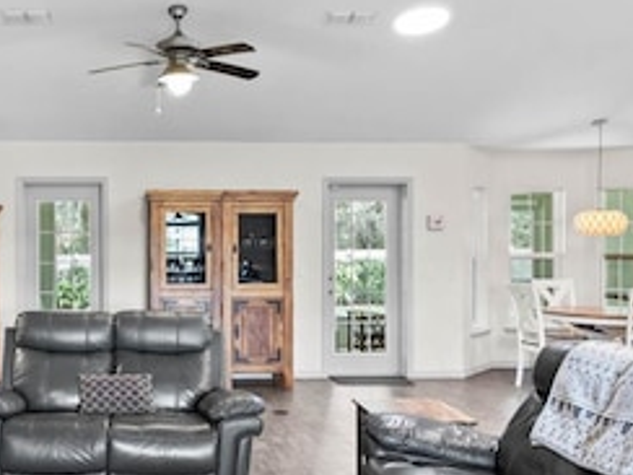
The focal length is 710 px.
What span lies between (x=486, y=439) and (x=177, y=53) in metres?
2.61

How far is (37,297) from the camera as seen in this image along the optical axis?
683cm

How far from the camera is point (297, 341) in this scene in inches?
297

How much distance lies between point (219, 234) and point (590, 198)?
434cm

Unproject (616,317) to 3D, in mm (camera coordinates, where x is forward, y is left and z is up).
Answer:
(7200, -2523, -722)

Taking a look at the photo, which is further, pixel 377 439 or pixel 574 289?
pixel 574 289

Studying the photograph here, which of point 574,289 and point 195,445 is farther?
point 574,289

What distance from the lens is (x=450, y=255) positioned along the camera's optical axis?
314 inches

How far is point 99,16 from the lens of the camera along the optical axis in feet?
14.8

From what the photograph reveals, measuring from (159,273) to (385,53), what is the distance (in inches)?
111

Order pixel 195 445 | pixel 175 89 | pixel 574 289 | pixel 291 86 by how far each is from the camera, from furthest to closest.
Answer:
pixel 574 289 > pixel 291 86 > pixel 175 89 > pixel 195 445

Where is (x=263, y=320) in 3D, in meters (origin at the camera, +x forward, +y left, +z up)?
(6.96, 0.56, -0.80)

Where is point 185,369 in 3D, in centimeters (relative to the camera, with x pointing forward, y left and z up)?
(408, 77, -77)

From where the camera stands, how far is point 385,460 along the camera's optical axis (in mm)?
3346

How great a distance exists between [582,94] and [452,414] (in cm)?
409

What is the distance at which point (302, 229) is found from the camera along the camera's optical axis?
7540 millimetres

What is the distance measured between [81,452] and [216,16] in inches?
115

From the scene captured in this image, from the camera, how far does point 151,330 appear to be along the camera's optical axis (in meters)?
4.12

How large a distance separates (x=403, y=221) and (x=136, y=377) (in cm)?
455

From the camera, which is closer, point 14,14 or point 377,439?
point 377,439

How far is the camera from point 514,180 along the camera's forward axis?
28.6ft

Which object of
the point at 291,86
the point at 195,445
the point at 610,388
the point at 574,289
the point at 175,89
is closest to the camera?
the point at 610,388

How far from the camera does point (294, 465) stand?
4.56 metres
